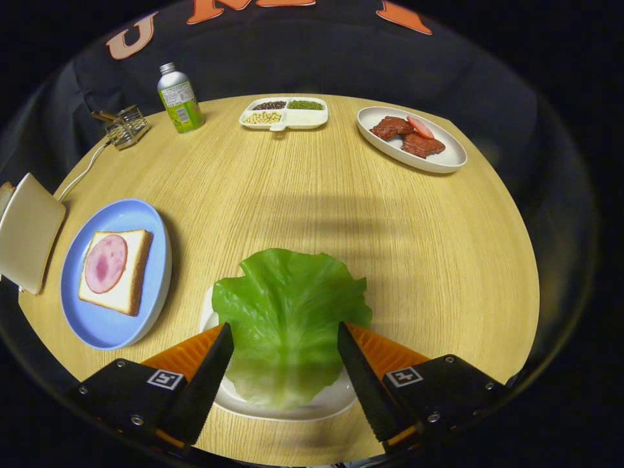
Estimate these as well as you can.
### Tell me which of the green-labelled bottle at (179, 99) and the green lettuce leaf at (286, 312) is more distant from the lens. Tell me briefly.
That would be the green-labelled bottle.

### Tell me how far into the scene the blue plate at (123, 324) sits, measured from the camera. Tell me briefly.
Approximately 0.135 m.

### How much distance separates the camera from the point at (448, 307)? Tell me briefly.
The depth is 0.172 m.

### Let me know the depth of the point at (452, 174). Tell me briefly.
Depth: 0.275 m.

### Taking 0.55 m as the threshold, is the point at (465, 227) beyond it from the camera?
no

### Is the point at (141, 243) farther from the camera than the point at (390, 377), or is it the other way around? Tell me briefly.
That's the point at (141, 243).

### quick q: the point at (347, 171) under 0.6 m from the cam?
yes

